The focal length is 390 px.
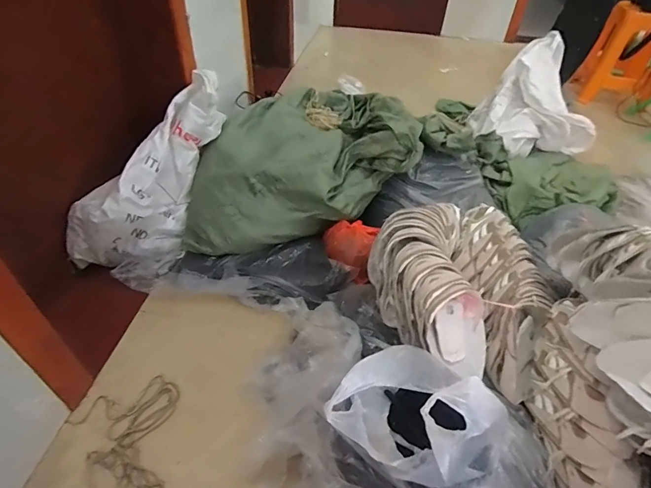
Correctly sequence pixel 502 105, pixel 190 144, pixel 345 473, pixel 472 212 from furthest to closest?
pixel 502 105
pixel 190 144
pixel 472 212
pixel 345 473

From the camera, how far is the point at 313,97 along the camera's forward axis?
5.175 ft

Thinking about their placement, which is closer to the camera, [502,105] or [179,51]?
[179,51]

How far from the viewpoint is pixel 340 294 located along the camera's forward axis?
1.09m

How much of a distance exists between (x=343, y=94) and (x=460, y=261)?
941 millimetres

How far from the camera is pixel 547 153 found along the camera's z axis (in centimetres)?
185.8

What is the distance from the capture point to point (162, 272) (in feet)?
4.10

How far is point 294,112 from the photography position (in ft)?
4.64

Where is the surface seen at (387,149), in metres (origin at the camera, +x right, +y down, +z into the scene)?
(0.204, -0.311, 1.296)

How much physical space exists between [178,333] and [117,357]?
0.528 ft

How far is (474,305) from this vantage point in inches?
36.38

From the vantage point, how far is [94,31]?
0.79 metres

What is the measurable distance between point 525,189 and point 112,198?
1.37 m

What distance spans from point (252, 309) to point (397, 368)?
58.7 centimetres

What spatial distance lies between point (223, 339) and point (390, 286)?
1.714 feet

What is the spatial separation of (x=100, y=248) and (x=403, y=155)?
3.093 feet

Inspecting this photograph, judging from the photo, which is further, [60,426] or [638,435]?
[60,426]

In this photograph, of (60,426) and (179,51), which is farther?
(179,51)

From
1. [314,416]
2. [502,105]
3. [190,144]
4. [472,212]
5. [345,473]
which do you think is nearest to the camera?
[345,473]

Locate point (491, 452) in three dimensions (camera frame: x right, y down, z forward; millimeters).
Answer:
(291, 364, 687)

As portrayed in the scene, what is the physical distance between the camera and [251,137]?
4.359 ft

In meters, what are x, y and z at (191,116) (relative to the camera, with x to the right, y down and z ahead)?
(-0.400, -0.381, 1.177)

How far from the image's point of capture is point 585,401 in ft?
2.37
